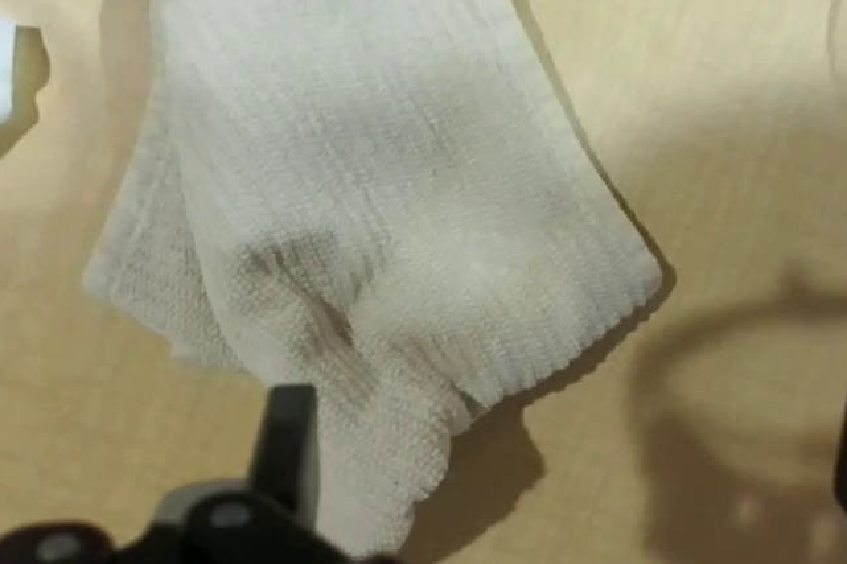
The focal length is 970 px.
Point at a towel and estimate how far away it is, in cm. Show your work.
Pixel: (398, 182)
Opposite edges: (171, 349), (520, 16)
Span in pixels = sqrt((520 - 171)^2 + (349 - 16)^2) = 482 px
Physical span ≈ 16.0 cm
Distance = focal length * physical span / span in pixels = 970 * 16.0 / 482 = 32.2 cm
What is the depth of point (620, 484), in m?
0.36
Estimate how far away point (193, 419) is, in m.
0.34
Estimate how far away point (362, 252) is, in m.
0.30
